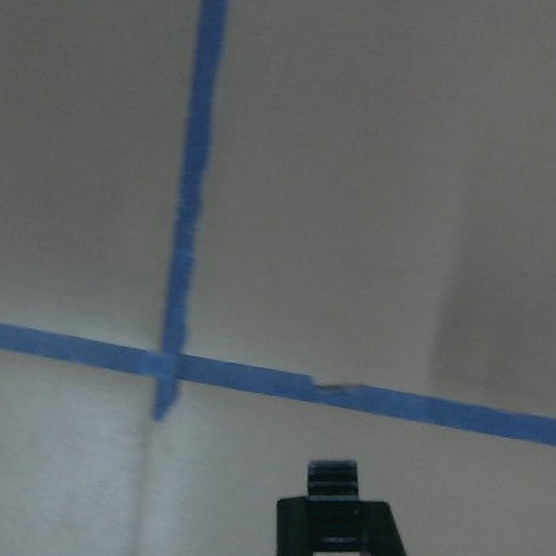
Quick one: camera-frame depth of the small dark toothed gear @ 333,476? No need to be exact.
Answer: 6 in
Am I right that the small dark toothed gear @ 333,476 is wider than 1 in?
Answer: Nope
